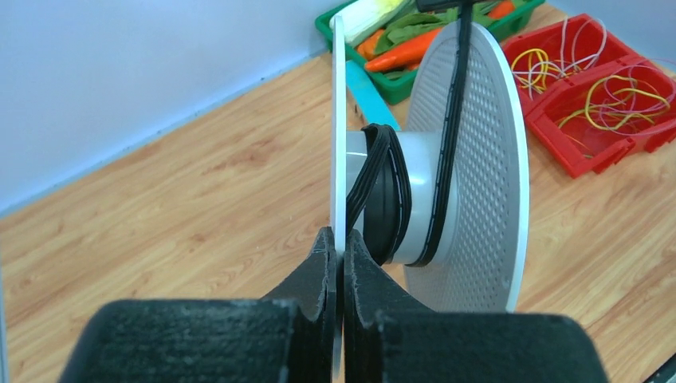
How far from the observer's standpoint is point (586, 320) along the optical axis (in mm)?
411

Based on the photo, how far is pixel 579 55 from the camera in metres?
0.569

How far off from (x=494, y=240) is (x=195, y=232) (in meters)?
0.493

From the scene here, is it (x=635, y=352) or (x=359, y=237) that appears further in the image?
(x=635, y=352)

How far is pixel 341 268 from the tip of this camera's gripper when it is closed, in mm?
45

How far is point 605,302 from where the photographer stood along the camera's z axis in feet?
1.374

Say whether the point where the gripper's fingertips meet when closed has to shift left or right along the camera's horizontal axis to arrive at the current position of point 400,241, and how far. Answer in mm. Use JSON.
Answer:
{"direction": "right", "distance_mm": 29}

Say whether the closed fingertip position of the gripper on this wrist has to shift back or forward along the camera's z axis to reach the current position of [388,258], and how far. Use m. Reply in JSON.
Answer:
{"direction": "forward", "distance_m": 0.024}

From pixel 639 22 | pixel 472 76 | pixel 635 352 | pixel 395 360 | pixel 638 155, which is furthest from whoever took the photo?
pixel 639 22

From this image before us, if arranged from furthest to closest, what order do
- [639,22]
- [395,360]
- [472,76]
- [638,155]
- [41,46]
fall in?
[639,22], [638,155], [41,46], [472,76], [395,360]

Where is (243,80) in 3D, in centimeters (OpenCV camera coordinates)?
(-20.0, -22.8, 68.3)

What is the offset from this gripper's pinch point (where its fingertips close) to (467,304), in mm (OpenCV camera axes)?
(55, 30, 1)

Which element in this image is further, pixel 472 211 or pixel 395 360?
pixel 472 211

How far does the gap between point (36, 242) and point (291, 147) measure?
44.1cm

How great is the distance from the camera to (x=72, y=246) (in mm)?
543

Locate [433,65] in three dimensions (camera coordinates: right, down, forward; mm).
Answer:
(51, -74, 197)

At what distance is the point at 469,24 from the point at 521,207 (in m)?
0.091

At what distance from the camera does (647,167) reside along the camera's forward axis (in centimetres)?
50.2

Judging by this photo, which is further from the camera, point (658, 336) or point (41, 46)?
point (41, 46)

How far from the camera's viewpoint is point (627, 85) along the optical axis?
49.4 centimetres

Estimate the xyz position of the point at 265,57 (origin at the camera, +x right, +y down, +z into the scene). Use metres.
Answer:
(-0.155, -0.270, 0.678)

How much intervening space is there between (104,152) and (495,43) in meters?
0.701

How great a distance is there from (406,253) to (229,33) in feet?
1.908

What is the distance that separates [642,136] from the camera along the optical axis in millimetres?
441

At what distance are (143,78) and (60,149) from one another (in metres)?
0.191

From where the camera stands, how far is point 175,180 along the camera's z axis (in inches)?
23.07

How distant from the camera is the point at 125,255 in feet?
1.719
